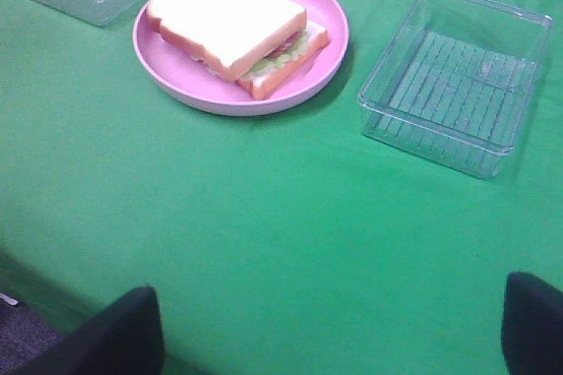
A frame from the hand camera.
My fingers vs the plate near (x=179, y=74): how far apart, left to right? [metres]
0.130 to the left
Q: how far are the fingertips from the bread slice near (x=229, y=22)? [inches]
16.7
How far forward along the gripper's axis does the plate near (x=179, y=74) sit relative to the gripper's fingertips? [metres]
0.390
